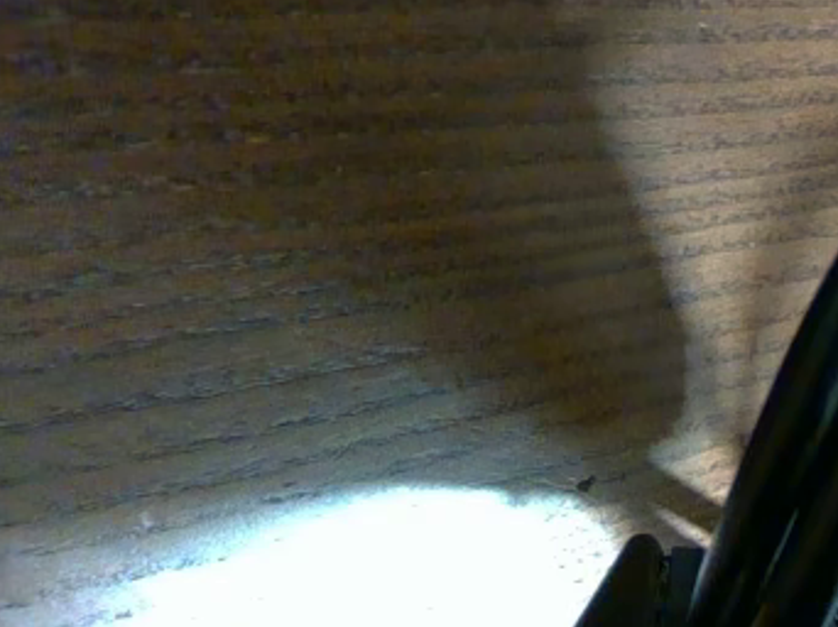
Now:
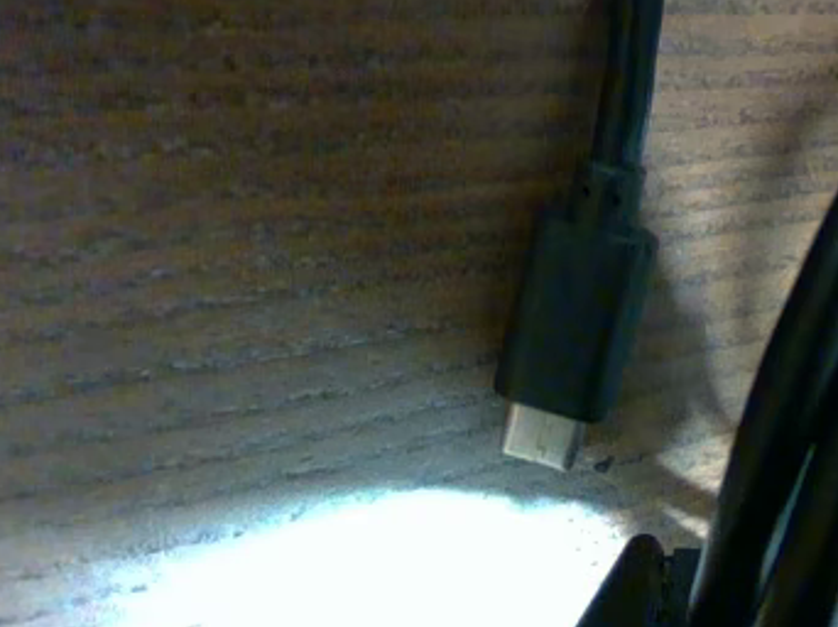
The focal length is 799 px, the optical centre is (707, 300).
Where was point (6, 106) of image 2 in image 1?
out of view
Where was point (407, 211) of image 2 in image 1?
[386, 241]
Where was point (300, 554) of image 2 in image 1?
[284, 577]
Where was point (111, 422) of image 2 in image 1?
[94, 452]
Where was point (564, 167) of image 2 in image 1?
[541, 194]
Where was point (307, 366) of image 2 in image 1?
[289, 393]
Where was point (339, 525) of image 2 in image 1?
[323, 548]
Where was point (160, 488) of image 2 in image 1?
[144, 515]
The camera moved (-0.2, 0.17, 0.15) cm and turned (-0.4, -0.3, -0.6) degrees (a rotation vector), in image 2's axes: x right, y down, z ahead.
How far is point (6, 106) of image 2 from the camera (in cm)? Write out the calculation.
In image 1: out of view, so can't triangulate
Depth by eye ~ 5.4 cm
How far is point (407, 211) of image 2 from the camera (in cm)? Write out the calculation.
In image 1: (386, 241)
Lens distortion: small
Without the rotation = (386, 241) rotated by (0.4, 0.3, 0.6) degrees = (391, 232)
Parallax in y = 232 - 211 = 21 px
Pixels from centre = 232 - 300 = -68 px
Depth = (focal length * move down - pixels from centre * move ahead) / parallax = (799 * 0.17 - (-68) * 0.15) / 21 = (135.83 - (-10.2)) / 21 = 146.03 / 21 = 7.0 cm
